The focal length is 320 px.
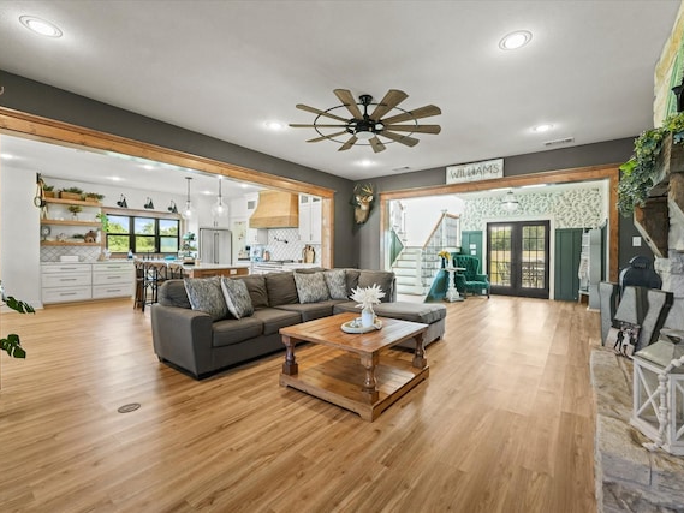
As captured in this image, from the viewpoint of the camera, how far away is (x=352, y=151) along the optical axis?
5.11 metres

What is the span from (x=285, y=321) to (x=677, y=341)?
3269 millimetres

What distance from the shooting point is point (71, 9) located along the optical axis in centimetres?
217

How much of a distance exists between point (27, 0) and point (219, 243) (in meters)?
8.19

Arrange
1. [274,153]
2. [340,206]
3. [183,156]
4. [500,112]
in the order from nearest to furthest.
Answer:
[500,112]
[183,156]
[274,153]
[340,206]

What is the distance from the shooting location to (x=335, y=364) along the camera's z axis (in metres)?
3.19

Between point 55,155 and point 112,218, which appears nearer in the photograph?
point 55,155

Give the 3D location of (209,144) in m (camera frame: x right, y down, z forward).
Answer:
(-1.86, -1.58, 4.56)

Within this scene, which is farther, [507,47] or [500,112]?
[500,112]

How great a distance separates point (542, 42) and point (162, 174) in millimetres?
6837

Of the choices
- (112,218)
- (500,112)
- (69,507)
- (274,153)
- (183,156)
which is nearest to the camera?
(69,507)

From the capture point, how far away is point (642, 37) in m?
2.25

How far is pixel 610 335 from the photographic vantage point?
2.51m

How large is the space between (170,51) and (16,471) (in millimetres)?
2982

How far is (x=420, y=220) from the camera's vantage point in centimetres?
926

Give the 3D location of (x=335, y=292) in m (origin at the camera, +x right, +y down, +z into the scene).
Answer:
(-0.08, 0.56, 4.93)

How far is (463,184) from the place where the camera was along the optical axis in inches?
221

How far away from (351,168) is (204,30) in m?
3.97

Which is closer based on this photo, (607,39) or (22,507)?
(22,507)

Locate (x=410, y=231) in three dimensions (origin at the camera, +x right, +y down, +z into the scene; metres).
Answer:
(2.07, -0.75, 9.43)

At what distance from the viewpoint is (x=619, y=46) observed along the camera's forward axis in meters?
2.35

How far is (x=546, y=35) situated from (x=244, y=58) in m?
2.33

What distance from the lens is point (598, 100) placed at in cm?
321
